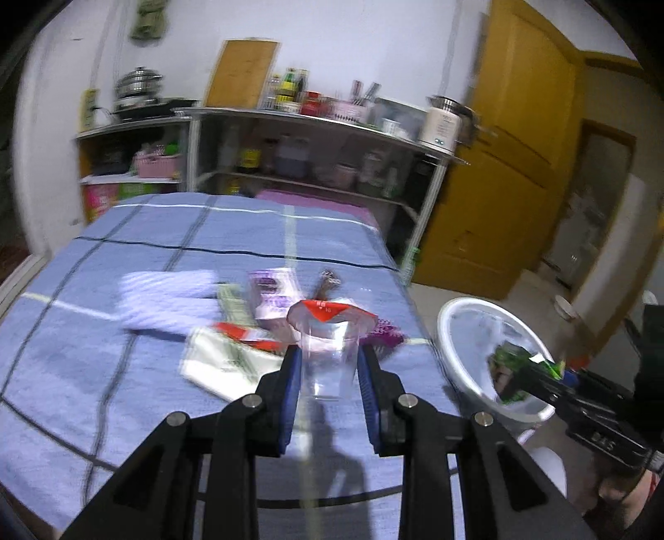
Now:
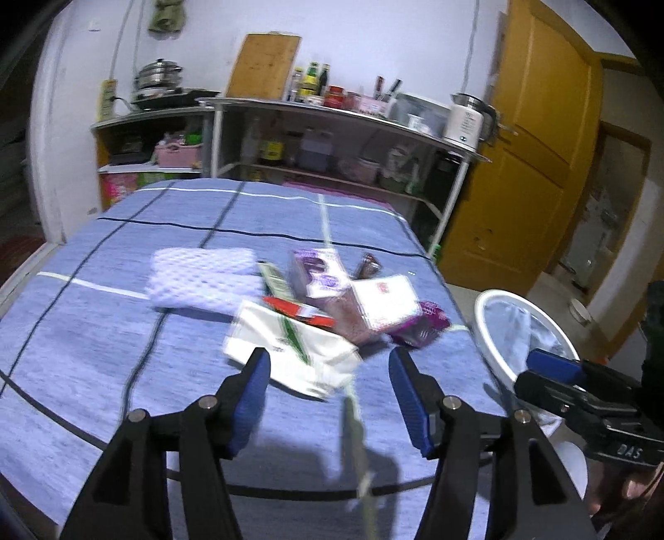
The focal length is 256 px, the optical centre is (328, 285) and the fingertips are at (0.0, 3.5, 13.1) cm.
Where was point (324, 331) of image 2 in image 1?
[268, 354]
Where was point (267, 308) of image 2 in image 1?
[216, 334]
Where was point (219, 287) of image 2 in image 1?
[180, 310]
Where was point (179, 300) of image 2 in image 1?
[146, 323]
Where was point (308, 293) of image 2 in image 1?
[259, 315]
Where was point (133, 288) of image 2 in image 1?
[107, 311]
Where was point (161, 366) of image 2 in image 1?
[133, 385]
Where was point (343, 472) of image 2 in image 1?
[286, 482]
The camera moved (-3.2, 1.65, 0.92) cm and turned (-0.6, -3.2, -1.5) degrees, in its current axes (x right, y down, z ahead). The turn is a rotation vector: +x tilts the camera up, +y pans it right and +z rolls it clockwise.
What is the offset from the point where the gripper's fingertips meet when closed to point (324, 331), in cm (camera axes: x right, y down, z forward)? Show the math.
Match in image 1: (268, 354)
Lens distortion: small
With the camera's turn undone = (268, 354) rotated by (0.6, 3.2, 1.5) degrees = (281, 349)
Disparity in x = 281 − 324 = -43 px
Pixels from centre = 281 − 328 = -47 px
Depth = (focal length × move right − pixels from centre × move ahead) / disparity = (256 × (-3.2) − (-47) × 0.92) / (-43) = (-819.2 − (-43.24)) / (-43) = -775.96 / (-43) = 18.0 cm
Right of the camera = (x − centre x) × depth / focal length = (324 − 328) × 18.0 / 256 = -0.3 cm
Down from the camera = (y − centre y) × depth / focal length = (331 − 285) × 18.0 / 256 = 3.2 cm
From the fingertips = (right, down, depth) − fingertips = (-0.3, 3.2, 18.0) − (0.0, 3.5, 13.1) = (-0.3, -0.3, 4.9) cm
Would the fingertips close on that exact spot? no
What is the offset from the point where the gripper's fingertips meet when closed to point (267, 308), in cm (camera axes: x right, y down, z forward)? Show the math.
Match in image 1: (216, 334)
Lens distortion: too large to triangulate
Estimated depth ≈ 17.3 cm
Right of the camera ≈ -4.3 cm
Down from the camera ≈ 1.6 cm
From the fingertips = (right, down, depth) − fingertips = (-4.3, 1.6, 17.3) − (0.0, 3.5, 13.1) = (-4.3, -1.9, 4.2) cm
Would the fingertips close on that exact spot? no
